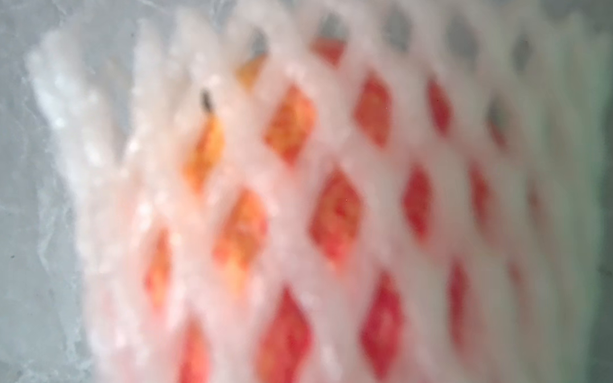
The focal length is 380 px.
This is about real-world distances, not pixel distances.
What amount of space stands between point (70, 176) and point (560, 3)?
0.443 feet

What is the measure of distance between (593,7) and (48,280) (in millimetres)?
160

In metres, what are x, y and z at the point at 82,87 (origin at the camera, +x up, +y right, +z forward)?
(0.028, -0.065, 0.109)

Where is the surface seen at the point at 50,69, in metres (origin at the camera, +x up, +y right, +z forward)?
(0.034, -0.075, 0.111)

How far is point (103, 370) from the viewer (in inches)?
4.61

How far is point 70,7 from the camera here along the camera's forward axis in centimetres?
10.7

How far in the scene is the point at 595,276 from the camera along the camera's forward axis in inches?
3.49

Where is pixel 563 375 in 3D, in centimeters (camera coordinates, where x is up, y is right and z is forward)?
(-4.0, 6.0, 9.2)

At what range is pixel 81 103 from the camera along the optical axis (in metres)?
0.110

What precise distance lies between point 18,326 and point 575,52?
0.558 feet

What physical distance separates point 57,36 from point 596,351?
0.161 meters

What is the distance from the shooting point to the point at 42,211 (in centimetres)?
11.7

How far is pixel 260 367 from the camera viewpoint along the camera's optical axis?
67 millimetres

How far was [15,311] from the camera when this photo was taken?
0.403 feet

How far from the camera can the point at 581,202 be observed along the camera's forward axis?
87 millimetres

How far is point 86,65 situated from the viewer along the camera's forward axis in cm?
10.8

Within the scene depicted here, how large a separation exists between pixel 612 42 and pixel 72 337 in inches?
6.32
